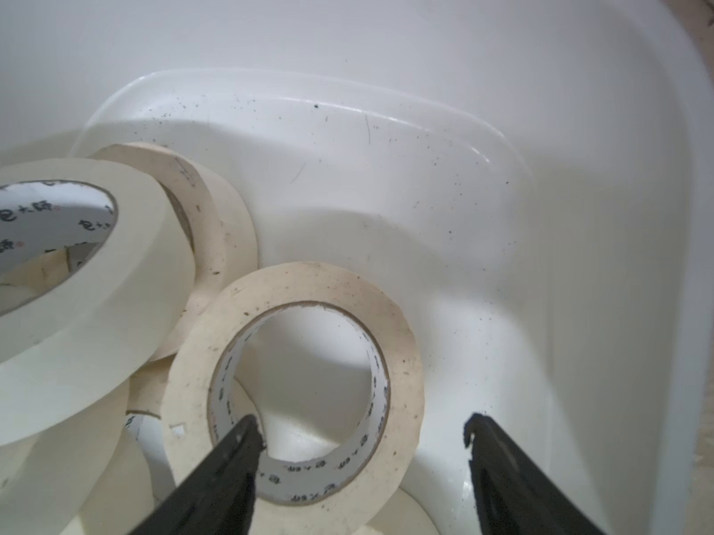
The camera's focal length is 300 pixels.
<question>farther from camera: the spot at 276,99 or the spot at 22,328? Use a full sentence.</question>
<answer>Out of the spot at 276,99 and the spot at 22,328, the one further from the camera is the spot at 276,99.</answer>
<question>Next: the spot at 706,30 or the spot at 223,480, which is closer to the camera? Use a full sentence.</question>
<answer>Between the spot at 706,30 and the spot at 223,480, the lens is nearest to the spot at 223,480.</answer>
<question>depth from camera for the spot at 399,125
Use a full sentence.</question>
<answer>Looking through the camera, the spot at 399,125 is about 7.3 inches away.</answer>
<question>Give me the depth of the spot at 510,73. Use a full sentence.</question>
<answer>The range from the camera to the spot at 510,73 is 5.1 inches.</answer>
